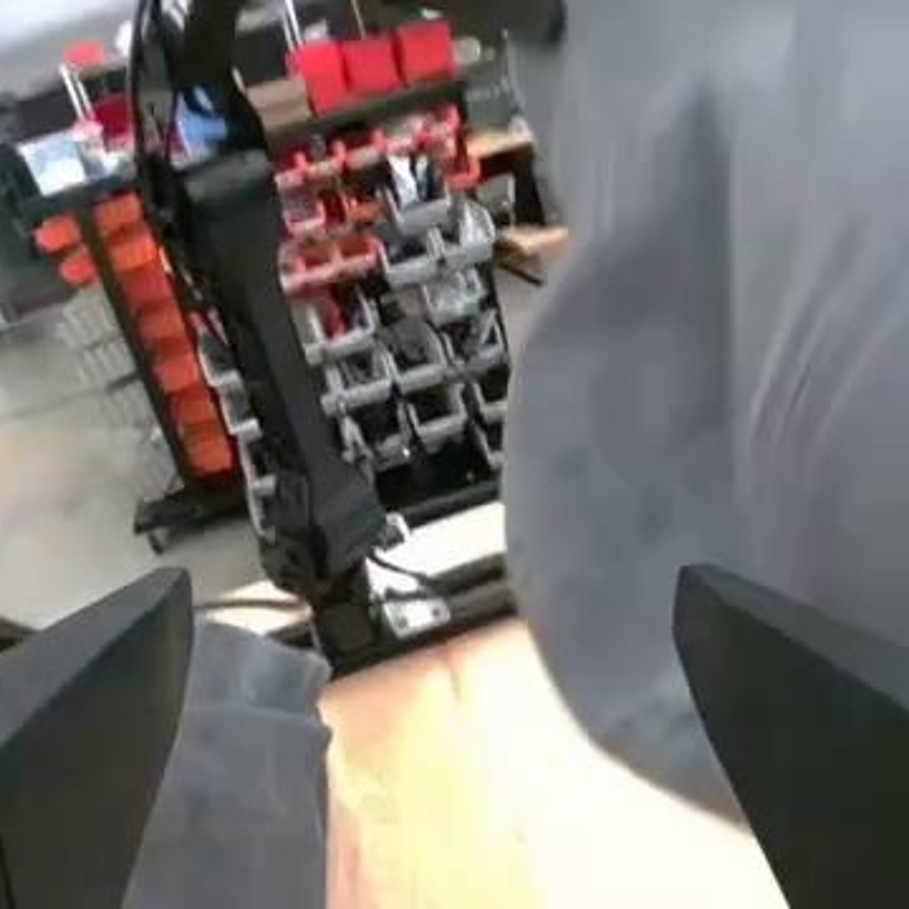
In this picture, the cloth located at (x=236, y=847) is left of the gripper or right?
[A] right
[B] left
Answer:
[B] left
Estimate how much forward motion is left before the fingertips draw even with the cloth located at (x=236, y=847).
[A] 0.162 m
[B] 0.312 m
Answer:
[A] 0.162 m
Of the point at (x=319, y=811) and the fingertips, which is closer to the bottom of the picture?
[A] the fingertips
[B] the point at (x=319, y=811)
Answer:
[B] the point at (x=319, y=811)
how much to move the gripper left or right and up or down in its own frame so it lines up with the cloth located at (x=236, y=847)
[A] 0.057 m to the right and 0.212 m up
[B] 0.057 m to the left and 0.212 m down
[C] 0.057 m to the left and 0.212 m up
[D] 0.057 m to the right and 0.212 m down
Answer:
[B] 0.057 m to the left and 0.212 m down
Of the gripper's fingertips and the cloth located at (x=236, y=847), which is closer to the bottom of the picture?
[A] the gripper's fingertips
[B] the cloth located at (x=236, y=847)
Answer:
[B] the cloth located at (x=236, y=847)
